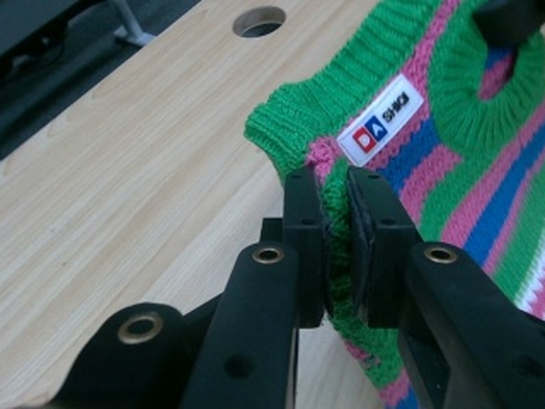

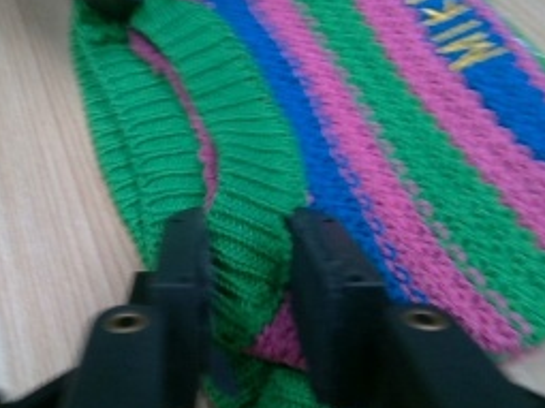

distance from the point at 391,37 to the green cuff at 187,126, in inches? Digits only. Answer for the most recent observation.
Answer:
2.8
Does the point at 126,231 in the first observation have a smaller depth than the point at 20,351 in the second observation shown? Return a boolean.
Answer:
false
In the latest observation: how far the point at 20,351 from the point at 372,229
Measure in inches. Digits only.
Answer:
3.3
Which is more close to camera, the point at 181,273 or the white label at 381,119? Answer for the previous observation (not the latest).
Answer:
white label at 381,119
